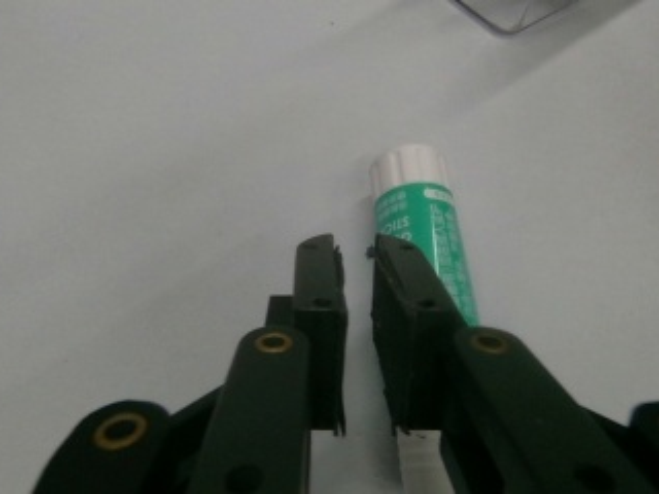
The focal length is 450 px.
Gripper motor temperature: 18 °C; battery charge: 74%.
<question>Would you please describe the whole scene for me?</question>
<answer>A black two-fingered gripper reaches in from the bottom over a plain, pale surface. A green and white glue stick lies partly behind its right finger. Part of a clear object with a dark edge shows at the top.</answer>
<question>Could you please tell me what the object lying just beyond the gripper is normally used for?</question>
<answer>It is normally used for sticking paper and other light materials together.</answer>
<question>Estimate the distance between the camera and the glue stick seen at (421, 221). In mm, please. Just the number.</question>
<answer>112</answer>
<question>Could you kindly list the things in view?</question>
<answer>I can see a black gripper, a green and white glue stick, and part of a clear, dark-edged object on a pale surface.</answer>
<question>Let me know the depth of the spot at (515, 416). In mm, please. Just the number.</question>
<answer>57</answer>
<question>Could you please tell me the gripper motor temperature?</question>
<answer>The gripper motor temperature is 18 °C.</answer>
